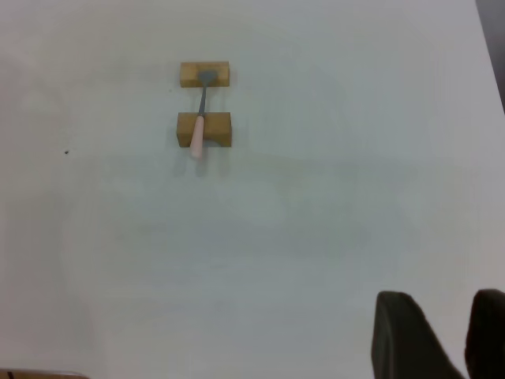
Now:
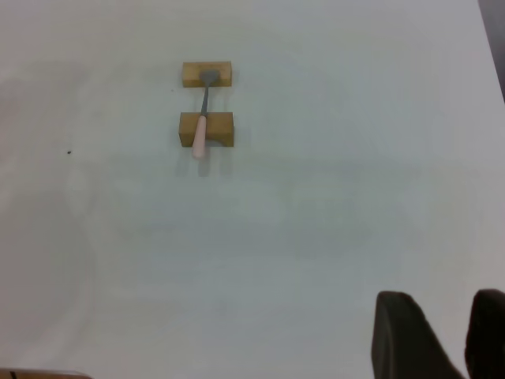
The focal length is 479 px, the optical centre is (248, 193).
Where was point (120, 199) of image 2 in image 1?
[117, 199]
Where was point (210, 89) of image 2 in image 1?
[207, 89]
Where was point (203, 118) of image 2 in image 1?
[200, 118]
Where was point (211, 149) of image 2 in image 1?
[209, 149]
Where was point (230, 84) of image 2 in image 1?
[227, 84]
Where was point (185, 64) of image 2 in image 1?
[182, 64]
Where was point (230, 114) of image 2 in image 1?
[228, 114]
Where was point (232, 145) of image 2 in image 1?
[230, 145]
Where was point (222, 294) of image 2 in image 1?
[220, 294]
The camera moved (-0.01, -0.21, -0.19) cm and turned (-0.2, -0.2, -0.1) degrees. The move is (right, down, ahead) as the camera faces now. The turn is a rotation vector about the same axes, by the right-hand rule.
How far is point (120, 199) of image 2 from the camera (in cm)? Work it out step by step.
Same point in image 1: (117, 199)
Lens distortion: small
Without the rotation = (117, 199) rotated by (0.2, 0.2, 0.1) degrees = (119, 197)
Shift in y = 197 − 199 = -2 px, too small to triangulate
Depth by eye ≈ 52.4 cm
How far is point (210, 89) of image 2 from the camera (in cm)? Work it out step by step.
Same point in image 1: (207, 89)
Lens distortion: small
Without the rotation = (207, 89) rotated by (0.2, 0.2, 0.1) degrees = (209, 87)
Shift in y = 87 − 89 = -2 px, too small to triangulate
Depth by eye ≈ 59.5 cm
